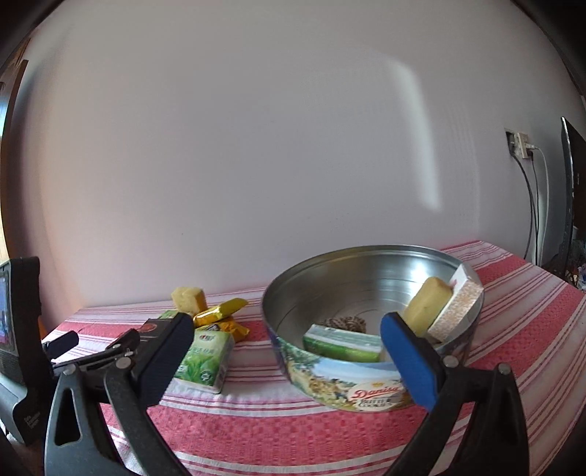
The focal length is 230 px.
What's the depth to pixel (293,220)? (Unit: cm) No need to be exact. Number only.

42

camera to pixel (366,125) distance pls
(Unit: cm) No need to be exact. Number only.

37

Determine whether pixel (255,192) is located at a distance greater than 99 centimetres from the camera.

Nope.

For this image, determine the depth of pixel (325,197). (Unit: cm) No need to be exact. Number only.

41

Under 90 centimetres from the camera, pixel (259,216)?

Yep.

